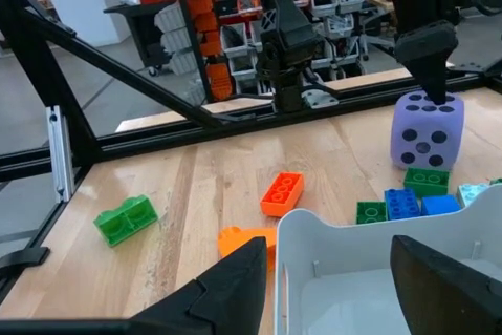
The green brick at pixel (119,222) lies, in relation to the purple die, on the left side of it in the image.
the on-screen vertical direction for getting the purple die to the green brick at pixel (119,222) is down
